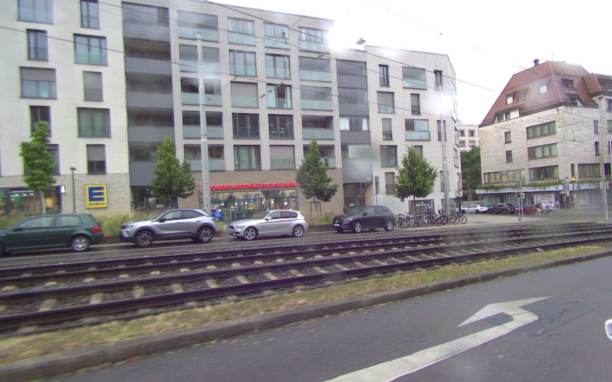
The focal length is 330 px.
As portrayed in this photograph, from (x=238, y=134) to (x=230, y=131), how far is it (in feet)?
2.93

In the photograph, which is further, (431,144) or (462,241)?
(431,144)

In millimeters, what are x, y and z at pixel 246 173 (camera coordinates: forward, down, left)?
(30534, -1617, 5581)

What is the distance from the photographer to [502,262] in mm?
7178

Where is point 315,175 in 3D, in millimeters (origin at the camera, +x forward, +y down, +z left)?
(24062, -1076, -738)

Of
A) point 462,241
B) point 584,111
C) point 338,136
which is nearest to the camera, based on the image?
point 462,241

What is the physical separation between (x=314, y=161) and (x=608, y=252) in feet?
60.4

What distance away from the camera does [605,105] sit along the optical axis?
53.1 meters

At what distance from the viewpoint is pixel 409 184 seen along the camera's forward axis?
89.9 feet

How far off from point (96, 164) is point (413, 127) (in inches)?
1247

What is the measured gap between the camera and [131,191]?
28.8m

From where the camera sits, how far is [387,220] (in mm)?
21250

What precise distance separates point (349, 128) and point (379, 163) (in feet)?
16.4

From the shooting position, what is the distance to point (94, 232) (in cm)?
1264

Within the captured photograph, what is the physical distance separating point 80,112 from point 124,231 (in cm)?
1880

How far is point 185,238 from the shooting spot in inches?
600

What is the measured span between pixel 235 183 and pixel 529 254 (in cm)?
2527

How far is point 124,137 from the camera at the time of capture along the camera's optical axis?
27.1m

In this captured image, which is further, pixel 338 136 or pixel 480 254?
pixel 338 136

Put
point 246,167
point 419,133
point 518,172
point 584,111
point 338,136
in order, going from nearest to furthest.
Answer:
point 246,167, point 338,136, point 419,133, point 584,111, point 518,172

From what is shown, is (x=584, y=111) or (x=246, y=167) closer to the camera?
(x=246, y=167)

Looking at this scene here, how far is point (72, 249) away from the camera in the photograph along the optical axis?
12.2 m

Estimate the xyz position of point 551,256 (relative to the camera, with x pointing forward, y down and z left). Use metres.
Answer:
(7.83, 1.49, -5.85)
